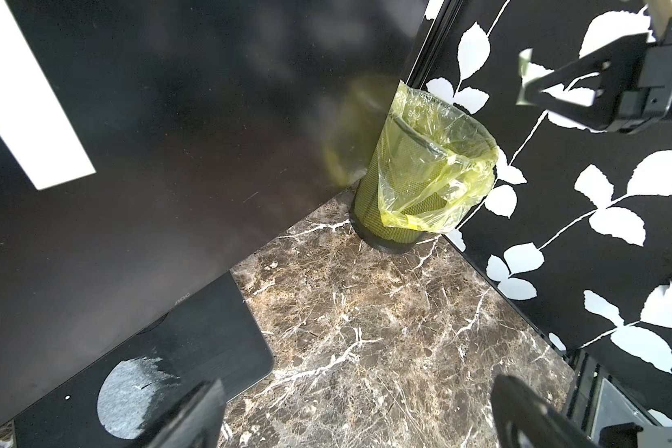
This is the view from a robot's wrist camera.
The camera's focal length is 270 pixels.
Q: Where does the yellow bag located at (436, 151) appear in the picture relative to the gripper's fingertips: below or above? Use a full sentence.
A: In the picture, the yellow bag located at (436, 151) is above the gripper's fingertips.
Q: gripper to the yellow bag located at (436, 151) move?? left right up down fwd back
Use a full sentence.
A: For the tool tip to get to the yellow bag located at (436, 151), move it 12.9cm right, 0.7cm up and 37.4cm forward.
